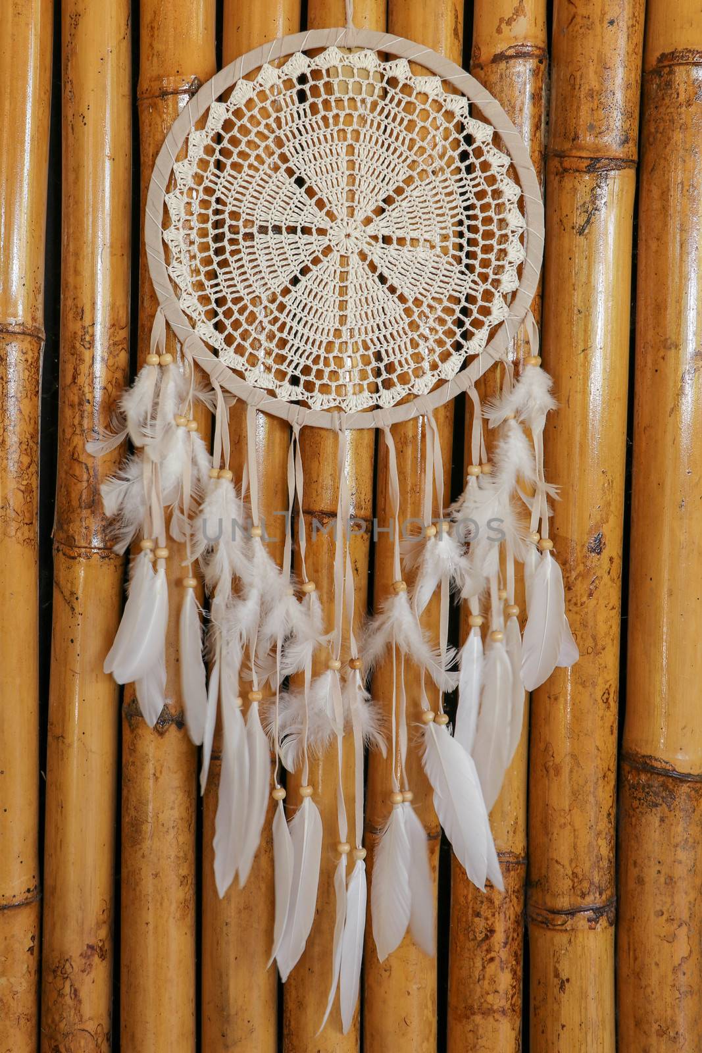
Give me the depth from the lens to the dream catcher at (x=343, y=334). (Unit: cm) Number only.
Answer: 94.5
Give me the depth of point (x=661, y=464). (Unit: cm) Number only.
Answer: 96.5
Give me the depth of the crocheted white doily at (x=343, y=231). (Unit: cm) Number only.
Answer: 94.1
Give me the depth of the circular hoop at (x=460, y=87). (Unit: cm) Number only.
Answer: 92.9
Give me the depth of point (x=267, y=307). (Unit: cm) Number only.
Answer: 94.9
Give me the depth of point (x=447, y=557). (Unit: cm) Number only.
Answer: 94.2
